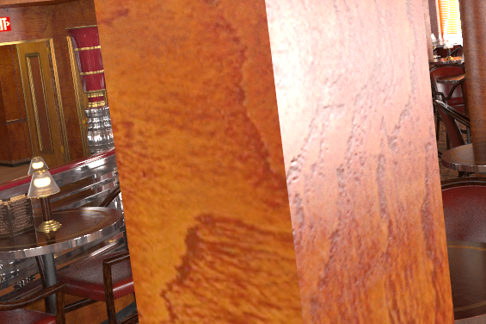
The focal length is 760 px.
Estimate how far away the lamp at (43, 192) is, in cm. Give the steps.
Endpoints: (42, 168), (46, 233)
Real size ≈ 27.0 cm
Size in pixels = √((46 - 42)² + (233 - 168)²) = 65 px
Depth = focal length · real size / size in pixels = 760 · 27.0 / 65 = 315.7 cm
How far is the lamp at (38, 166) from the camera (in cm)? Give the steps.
Endpoints: (41, 156), (31, 184)
Real size ≈ 17.9 cm
Size in pixels = √((41 - 31)² + (184 - 156)²) = 30 px
Depth = focal length · real size / size in pixels = 760 · 17.9 / 30 = 453.5 cm
